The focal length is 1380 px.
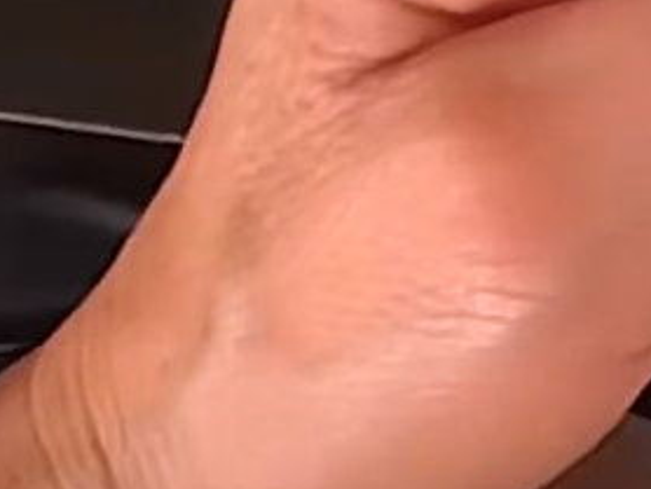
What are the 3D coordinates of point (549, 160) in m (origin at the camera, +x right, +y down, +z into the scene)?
(0.016, -0.006, 0.099)

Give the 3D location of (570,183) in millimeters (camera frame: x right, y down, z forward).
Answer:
(17, -4, 99)

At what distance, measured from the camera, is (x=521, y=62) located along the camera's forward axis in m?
0.10

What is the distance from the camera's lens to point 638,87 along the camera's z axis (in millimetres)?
98

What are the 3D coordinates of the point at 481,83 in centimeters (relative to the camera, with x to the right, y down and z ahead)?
(1.1, -1.2, 10.2)

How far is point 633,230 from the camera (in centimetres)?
10.0

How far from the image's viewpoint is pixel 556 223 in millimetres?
100

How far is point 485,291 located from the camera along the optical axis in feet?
0.34

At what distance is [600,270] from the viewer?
10.0 centimetres

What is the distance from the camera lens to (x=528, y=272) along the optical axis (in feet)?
0.33

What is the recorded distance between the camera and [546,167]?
3.91 inches

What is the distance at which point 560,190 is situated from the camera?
99 mm

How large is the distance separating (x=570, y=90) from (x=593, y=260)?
0.040 ft
